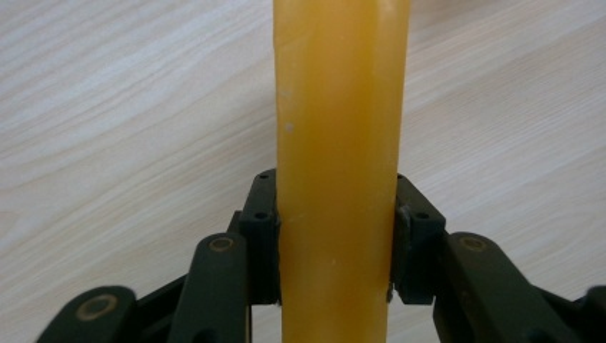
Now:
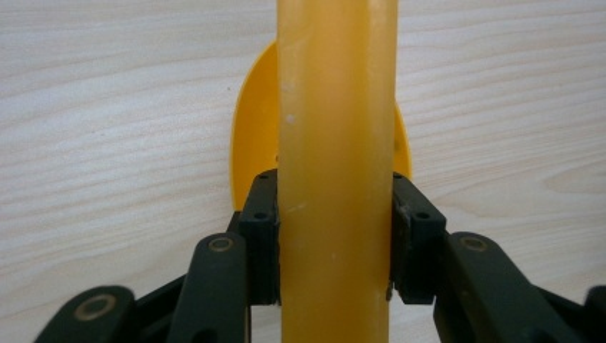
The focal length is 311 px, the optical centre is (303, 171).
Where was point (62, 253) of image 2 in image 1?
[204, 42]
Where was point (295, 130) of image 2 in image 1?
moved
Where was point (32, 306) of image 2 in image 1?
[196, 95]
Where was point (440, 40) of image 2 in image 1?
out of view
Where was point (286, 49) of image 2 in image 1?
moved
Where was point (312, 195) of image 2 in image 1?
moved
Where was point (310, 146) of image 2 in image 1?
moved
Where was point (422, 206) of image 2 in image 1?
on the gripper
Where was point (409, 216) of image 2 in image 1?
on the gripper
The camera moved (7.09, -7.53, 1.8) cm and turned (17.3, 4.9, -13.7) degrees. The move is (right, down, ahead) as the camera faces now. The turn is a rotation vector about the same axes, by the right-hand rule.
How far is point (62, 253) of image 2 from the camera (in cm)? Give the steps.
Match in image 1: (204, 42)
Lens distortion: small
Corrected for the turn = (204, 42) rotated by (-17.3, -4.9, 13.7) degrees = (205, 119)
Shift in x = 205 - 62 = 143 px
Pixels from centre = 205 - 303 = -98 px
Depth = (focal length * move right - pixels from centre * move ahead) / shift = (311 * 7.09 - (-98) * 1.8) / 143 = (2204.99 - (-176.4)) / 143 = 2381.39 / 143 = 16.7 cm
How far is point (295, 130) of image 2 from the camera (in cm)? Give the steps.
Match in image 1: it moved, so can't triangulate
Depth by eye: about 7.5 cm
